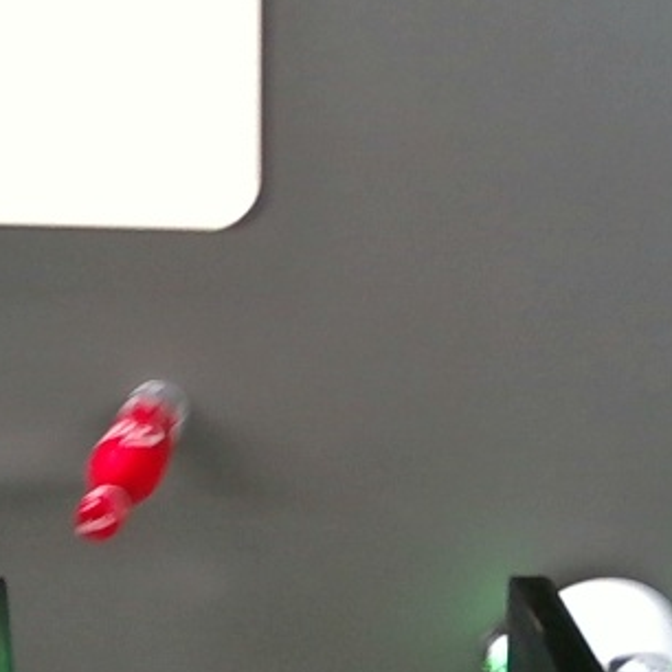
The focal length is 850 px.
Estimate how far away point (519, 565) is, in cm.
72.6
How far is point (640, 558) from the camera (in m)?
0.72
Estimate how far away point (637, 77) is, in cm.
62.1
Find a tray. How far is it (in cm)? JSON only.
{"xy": [7, 34], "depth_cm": 63.3}
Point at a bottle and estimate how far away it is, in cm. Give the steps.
Location: (128, 460)
Edges: (99, 442), (159, 483)
Size in pixels = √((159 − 99)² + (483 − 442)²) = 73 px
True size ≈ 5.4 cm
Distance from the camera = focal length × true size / size in pixels = 850 × 5.4 / 73 = 62.9 cm
